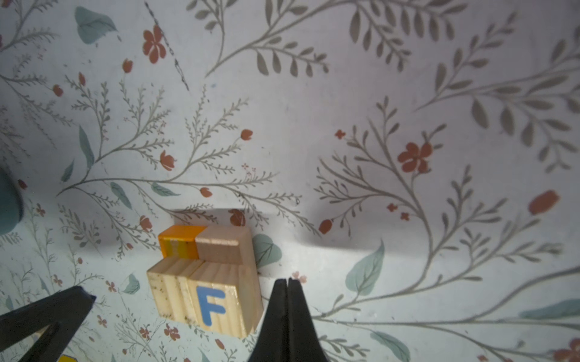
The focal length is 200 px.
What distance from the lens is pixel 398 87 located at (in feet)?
0.271

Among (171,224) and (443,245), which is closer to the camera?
(443,245)

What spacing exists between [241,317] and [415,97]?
0.402 feet

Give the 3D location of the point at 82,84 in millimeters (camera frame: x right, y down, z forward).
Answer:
(-135, -57, 133)

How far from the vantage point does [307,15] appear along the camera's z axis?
86 mm

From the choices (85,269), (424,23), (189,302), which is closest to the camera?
(424,23)

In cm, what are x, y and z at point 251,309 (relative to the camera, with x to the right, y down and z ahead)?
(-2.0, 6.7, 11.0)

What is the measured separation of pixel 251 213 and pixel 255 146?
0.123ft

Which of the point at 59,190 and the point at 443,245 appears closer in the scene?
the point at 443,245

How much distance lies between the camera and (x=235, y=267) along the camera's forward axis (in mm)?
109

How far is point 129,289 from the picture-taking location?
175mm

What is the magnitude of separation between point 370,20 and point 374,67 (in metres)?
0.016

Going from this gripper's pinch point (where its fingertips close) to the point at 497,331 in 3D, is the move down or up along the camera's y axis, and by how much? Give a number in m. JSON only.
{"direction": "down", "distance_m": 0.017}

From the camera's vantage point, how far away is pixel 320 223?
107 mm

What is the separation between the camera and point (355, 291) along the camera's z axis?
11.1 centimetres

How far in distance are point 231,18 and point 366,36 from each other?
0.062 meters

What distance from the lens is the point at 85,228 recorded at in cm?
17.2

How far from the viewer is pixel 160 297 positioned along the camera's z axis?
116 mm

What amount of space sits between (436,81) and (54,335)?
23.4 centimetres

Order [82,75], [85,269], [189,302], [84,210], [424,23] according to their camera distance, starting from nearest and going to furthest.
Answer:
[424,23]
[189,302]
[82,75]
[84,210]
[85,269]

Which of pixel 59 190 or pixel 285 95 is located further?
pixel 59 190

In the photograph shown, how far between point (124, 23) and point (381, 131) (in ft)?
0.485

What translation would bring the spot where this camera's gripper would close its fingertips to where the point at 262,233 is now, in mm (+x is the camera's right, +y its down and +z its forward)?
(-14, -19, 26)

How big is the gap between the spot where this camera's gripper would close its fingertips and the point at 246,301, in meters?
0.025

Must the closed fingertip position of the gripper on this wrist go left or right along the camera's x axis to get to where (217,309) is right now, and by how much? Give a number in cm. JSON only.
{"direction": "left", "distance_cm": 3.5}

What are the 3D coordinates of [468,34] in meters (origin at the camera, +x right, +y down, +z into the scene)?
(0.065, -0.048, 0.073)

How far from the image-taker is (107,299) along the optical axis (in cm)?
18.9
